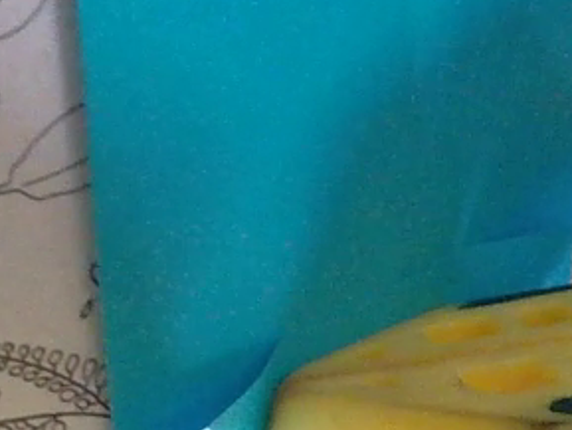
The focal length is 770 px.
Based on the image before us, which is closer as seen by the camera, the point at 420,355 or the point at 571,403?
the point at 571,403

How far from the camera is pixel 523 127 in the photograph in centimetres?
12.4

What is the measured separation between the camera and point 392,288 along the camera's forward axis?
11.5 cm

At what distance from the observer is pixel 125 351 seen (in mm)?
87

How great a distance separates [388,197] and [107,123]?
4.5 centimetres

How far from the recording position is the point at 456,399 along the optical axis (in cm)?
8.9

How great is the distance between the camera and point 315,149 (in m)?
0.10

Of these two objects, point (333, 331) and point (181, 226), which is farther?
point (333, 331)

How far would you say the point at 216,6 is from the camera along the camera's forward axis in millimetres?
82

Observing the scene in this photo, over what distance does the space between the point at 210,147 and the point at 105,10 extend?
20 mm

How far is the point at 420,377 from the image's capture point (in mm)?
97

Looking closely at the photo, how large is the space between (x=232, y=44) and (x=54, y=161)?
2.3 centimetres

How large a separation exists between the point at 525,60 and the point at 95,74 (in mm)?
72

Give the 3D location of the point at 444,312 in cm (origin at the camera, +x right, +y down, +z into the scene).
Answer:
(2.4, 1.5, 12.2)

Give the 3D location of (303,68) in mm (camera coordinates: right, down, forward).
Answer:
(2, -17, 92)

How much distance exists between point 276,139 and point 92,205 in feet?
0.08

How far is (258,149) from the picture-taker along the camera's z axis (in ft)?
0.30

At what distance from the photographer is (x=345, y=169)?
101mm

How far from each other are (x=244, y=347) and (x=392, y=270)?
0.091ft

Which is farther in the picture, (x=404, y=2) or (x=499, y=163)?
(x=499, y=163)

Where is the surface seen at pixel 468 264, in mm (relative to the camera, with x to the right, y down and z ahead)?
(29, 8, 125)
